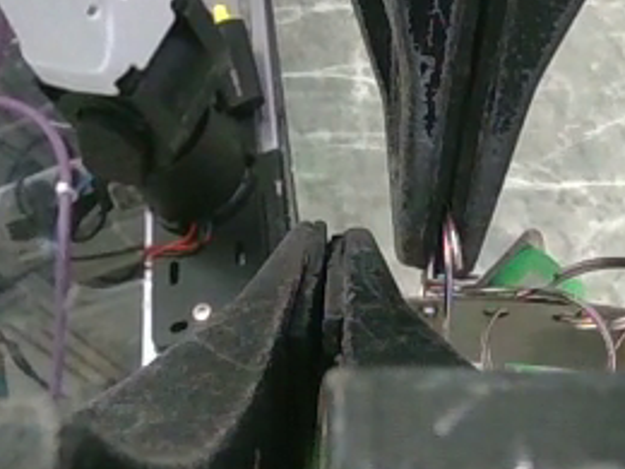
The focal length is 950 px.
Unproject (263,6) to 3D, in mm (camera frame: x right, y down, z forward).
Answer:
(-34, -159, 647)

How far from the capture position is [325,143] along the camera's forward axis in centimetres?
56.9

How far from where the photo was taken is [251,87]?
587 millimetres

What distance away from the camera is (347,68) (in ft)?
1.946

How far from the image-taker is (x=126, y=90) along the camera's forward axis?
1.399 feet

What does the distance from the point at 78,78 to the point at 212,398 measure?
1.177 feet

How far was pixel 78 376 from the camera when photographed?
551mm

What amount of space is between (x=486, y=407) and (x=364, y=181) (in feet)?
1.653

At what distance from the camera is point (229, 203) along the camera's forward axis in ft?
1.785

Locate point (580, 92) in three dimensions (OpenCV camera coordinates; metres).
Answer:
(0.151, -0.080, 0.521)

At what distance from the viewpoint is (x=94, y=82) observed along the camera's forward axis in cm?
42.1

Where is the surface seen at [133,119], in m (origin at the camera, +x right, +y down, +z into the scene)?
(-0.084, -0.055, 0.446)

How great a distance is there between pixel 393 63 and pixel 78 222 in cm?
47.7

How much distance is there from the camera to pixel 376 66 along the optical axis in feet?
0.526

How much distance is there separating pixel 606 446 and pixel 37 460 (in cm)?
2.4

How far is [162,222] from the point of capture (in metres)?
0.554
